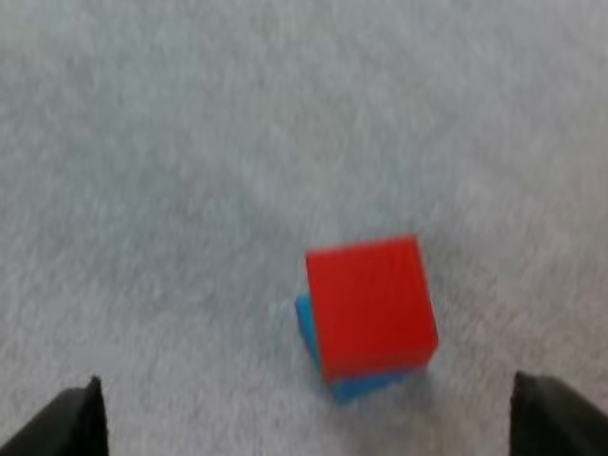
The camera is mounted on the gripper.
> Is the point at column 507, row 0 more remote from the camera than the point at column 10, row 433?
yes
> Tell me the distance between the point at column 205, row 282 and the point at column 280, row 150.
7.1 cm
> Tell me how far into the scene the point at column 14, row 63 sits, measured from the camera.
41.1 cm
